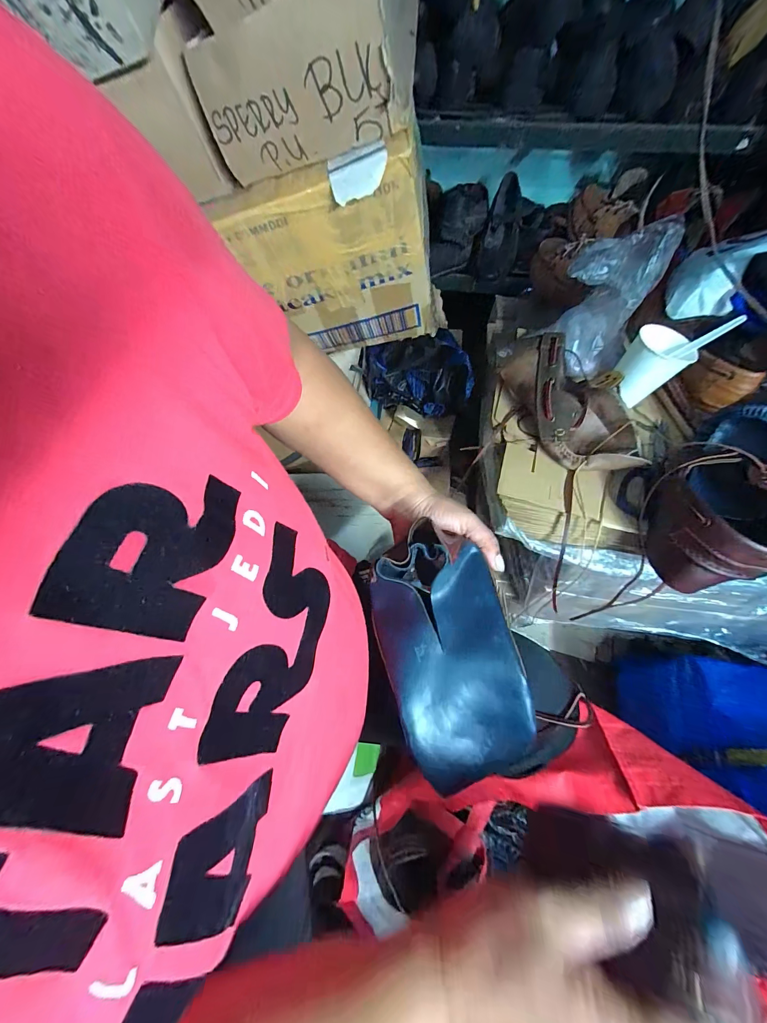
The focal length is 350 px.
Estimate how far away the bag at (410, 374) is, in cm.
57.7
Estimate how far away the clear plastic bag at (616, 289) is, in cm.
46.5
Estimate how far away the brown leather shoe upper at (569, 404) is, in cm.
44.4
